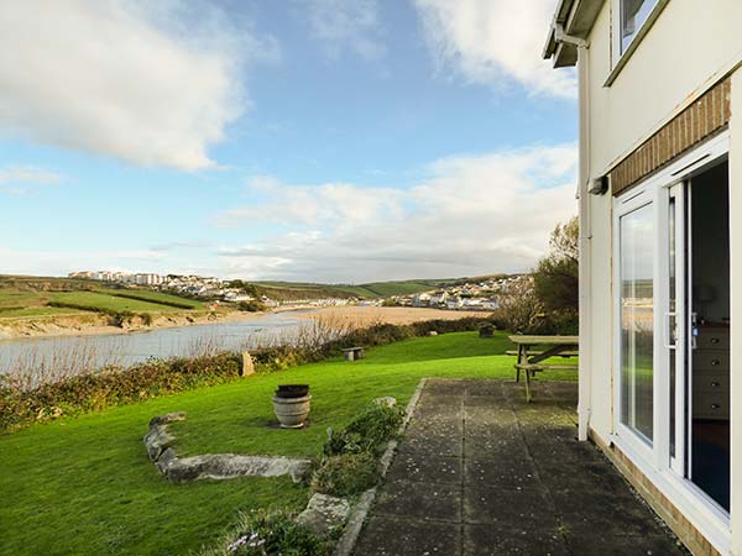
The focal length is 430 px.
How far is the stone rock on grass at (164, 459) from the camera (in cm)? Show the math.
Edge pixels: (174, 449), (159, 472)
True size ≈ 34.3 cm
Size in the image = √((174 − 159)² + (472 − 449)²) = 27 px
Distance = focal length × true size / size in the image = 430 × 34.3 / 27 = 546.3 cm
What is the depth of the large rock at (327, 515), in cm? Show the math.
Edge pixels: (306, 504), (345, 522)
True size ≈ 29.8 cm
Size in the image = √((345 − 306)² + (522 − 504)²) = 43 px
Distance = focal length × true size / size in the image = 430 × 29.8 / 43 = 298.0 cm
